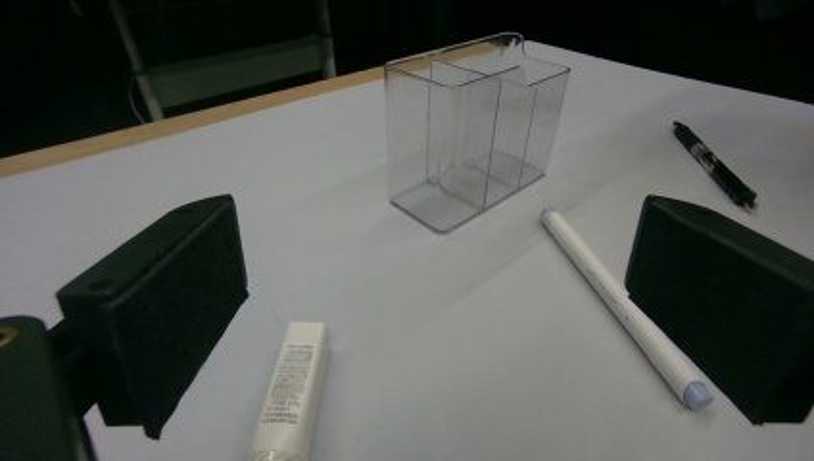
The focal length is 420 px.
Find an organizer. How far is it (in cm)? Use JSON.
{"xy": [475, 131], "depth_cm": 25.3}
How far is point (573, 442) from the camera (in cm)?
17.4
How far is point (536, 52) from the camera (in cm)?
64.2
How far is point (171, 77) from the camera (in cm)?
153.3
